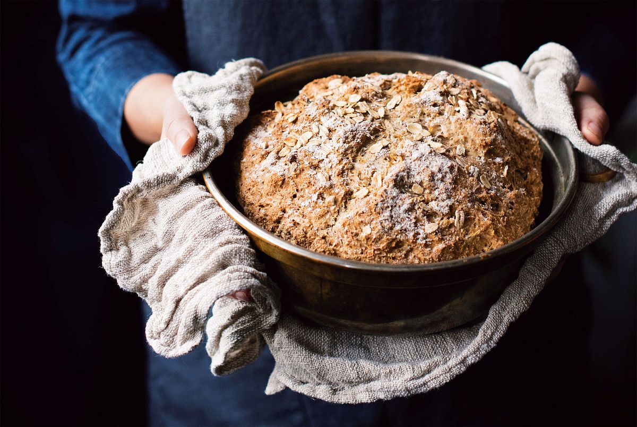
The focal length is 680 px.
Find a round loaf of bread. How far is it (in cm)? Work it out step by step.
Location: (391, 168)
Opposite edges: (238, 163), (539, 173)
Span in the image = √((539 - 238)² + (173 - 163)²) = 301 px
True span ≈ 22.0 cm
Distance from the camera = focal length × true span / span in the image = 680 × 22.0 / 301 = 49.7 cm
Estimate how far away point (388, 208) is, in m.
0.47
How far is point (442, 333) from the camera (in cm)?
51.1
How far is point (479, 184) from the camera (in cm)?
48.8
